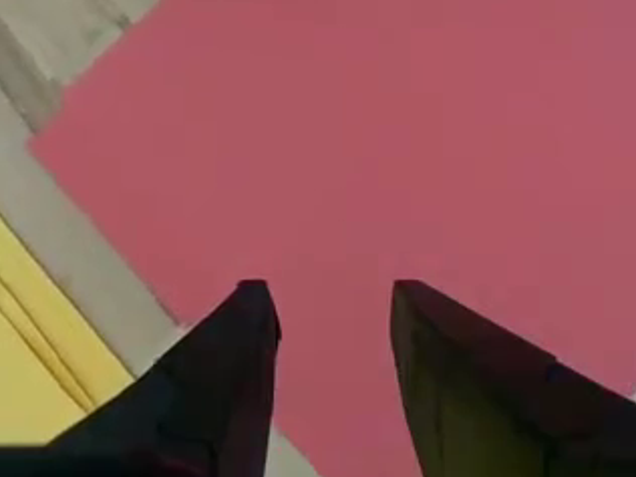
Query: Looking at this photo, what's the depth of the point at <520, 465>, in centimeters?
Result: Approximately 6.6 centimeters.
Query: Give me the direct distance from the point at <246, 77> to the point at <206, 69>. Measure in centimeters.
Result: Approximately 1.8 centimeters.
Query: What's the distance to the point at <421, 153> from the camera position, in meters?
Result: Approximately 0.249 meters.
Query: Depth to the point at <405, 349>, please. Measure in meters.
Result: Approximately 0.098 meters.
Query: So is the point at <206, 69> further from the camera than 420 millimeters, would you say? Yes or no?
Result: No.
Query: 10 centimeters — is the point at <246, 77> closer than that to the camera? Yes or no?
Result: No.
